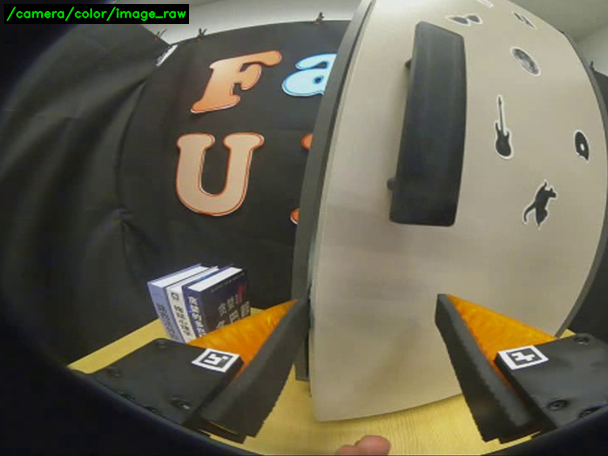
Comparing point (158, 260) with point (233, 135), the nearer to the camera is point (233, 135).
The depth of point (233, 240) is 84 cm.
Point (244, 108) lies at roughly 79 cm from the camera.
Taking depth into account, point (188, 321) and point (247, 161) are 54 cm apart.
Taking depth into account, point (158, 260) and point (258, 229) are 46 cm apart.
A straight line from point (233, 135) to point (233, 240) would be 37 cm long.
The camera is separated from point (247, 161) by 79 cm.
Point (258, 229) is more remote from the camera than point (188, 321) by 37 cm.
